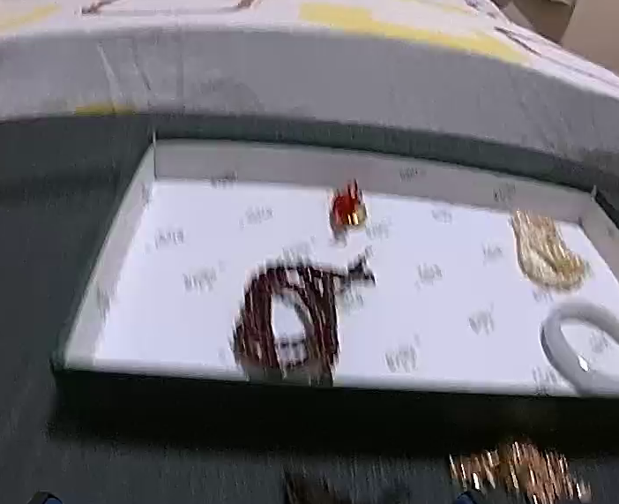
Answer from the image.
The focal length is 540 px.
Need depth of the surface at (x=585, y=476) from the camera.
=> The camera is 205 mm from the surface at (x=585, y=476).
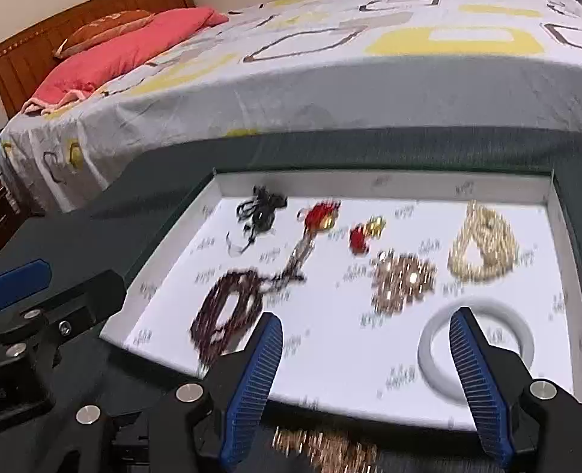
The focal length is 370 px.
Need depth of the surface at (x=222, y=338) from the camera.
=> The camera is 247 mm from the surface at (x=222, y=338).
